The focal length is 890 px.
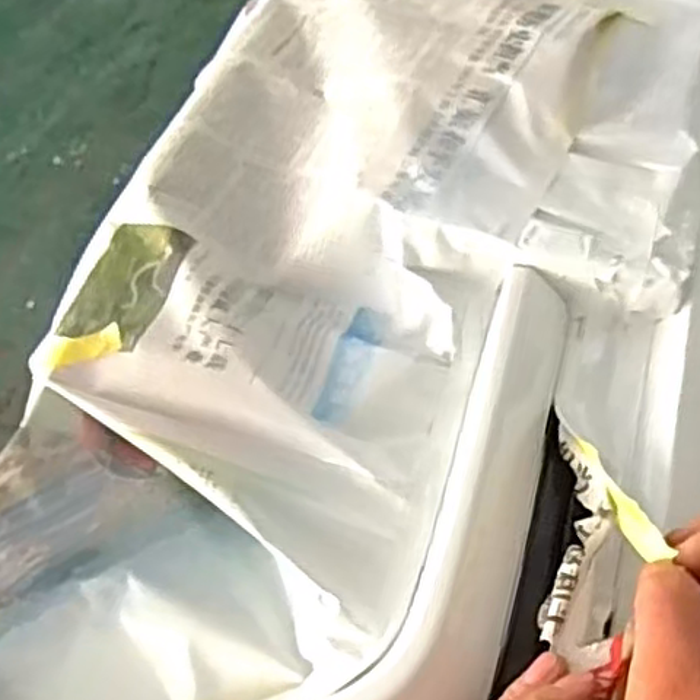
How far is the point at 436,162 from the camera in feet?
1.63

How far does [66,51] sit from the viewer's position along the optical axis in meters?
2.49

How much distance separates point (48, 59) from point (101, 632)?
2328mm

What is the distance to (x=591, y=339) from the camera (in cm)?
46.8

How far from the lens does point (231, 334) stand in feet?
1.51

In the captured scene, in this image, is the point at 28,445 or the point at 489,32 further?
the point at 489,32

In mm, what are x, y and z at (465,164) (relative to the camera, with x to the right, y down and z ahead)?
(64, -98, 494)

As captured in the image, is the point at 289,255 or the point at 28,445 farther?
the point at 289,255

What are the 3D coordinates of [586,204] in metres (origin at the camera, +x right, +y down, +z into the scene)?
(0.125, -0.075, 0.474)

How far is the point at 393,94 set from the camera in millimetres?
529

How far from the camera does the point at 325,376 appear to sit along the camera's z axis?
451 millimetres

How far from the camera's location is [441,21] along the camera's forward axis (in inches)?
22.35

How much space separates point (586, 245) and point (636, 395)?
0.08m

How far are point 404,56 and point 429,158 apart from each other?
0.271 feet

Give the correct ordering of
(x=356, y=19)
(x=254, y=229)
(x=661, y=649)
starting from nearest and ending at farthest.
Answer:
(x=661, y=649), (x=254, y=229), (x=356, y=19)

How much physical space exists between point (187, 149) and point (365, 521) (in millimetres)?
254

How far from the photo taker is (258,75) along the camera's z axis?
22.68 inches

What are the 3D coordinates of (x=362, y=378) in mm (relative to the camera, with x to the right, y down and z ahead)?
(7, 15, 448)

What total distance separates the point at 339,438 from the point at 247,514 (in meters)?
0.06

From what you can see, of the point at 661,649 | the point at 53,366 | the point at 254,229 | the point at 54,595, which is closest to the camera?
the point at 661,649

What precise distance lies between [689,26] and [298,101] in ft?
0.81

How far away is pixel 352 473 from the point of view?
16.40 inches

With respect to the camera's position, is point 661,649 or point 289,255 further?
point 289,255
